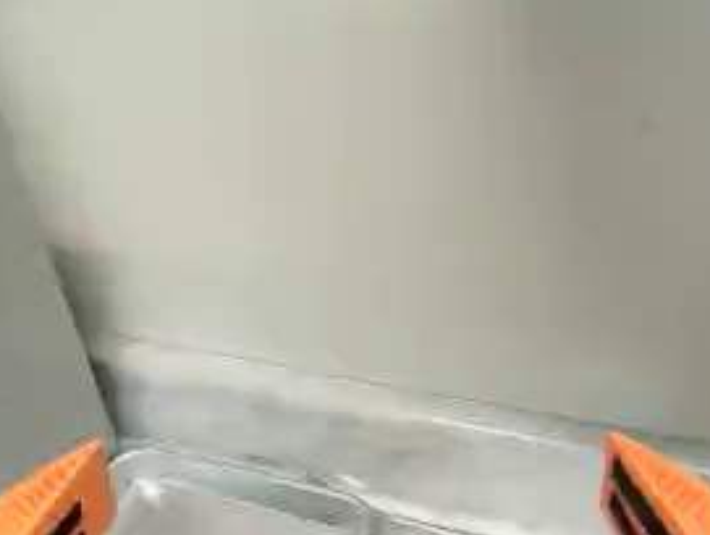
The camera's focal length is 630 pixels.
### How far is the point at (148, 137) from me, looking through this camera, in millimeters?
That's 440 millimeters.

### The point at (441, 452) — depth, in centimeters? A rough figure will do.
Around 45 centimeters.

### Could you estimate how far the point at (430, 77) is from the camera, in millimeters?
I'd say 358 millimeters.

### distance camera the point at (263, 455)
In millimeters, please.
512 millimeters from the camera.

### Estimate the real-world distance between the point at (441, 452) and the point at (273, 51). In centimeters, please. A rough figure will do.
It's about 30 centimeters.

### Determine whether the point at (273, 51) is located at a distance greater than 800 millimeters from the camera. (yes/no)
No.

